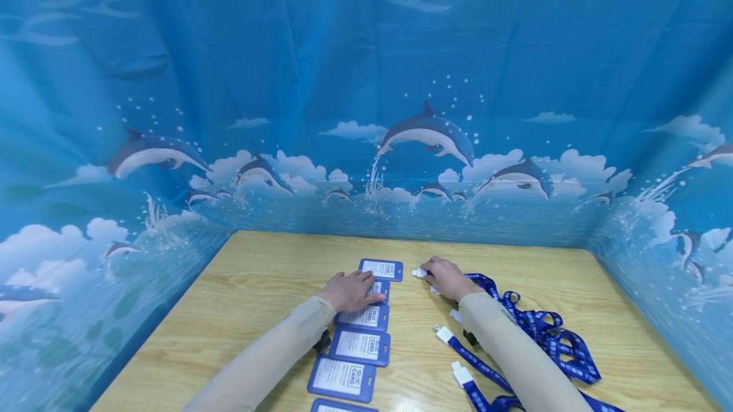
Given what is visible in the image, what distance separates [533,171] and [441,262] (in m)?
0.287

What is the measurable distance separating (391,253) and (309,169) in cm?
32.9

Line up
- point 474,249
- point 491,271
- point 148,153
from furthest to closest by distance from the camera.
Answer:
point 474,249
point 491,271
point 148,153

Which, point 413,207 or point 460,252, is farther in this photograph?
point 460,252

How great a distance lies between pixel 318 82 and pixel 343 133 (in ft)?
0.360

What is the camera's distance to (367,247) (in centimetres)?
75.7

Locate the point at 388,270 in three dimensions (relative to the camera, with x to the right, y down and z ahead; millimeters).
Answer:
(53, 178, 678)

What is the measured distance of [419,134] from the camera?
532mm

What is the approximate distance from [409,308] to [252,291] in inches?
14.13

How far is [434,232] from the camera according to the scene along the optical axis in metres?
0.735

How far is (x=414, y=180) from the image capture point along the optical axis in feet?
2.000

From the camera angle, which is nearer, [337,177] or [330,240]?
[337,177]

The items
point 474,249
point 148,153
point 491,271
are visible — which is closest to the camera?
point 148,153

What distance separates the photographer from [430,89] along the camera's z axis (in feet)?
1.550

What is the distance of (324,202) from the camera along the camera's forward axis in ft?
2.273

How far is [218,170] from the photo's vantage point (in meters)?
0.629

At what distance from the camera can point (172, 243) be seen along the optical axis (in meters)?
0.625

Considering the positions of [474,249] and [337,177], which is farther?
[474,249]

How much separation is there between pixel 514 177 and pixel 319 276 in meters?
0.511

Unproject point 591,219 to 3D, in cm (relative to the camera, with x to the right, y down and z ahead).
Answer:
(55.3, 3.6, 66.9)

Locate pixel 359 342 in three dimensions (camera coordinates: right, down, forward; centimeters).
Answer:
(-1.5, 28.9, 52.1)

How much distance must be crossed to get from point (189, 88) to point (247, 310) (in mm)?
502

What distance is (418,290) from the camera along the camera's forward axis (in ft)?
2.061
